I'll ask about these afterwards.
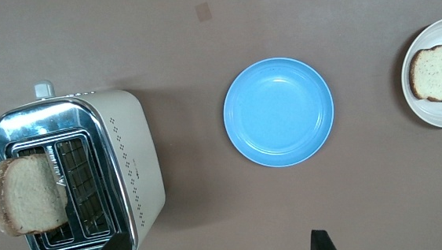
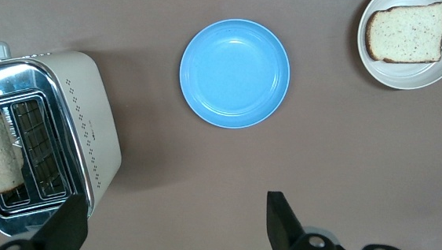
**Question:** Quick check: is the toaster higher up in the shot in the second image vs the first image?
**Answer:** yes

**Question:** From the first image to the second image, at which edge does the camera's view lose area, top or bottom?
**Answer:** top

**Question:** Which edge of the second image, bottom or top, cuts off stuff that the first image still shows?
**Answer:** top

